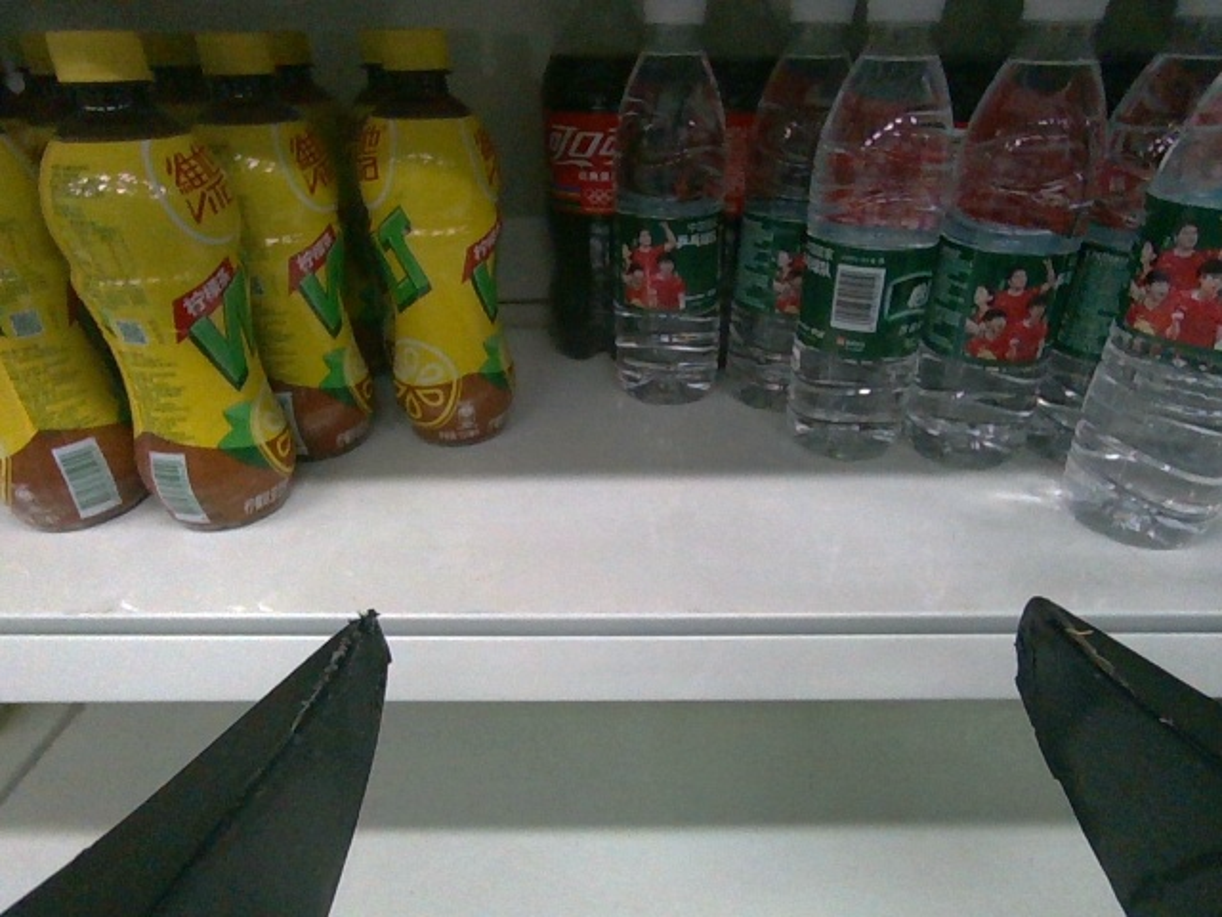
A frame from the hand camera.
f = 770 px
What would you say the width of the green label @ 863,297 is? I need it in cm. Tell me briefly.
About 5.9 cm across.

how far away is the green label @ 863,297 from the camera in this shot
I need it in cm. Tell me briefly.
The depth is 36.9 cm.

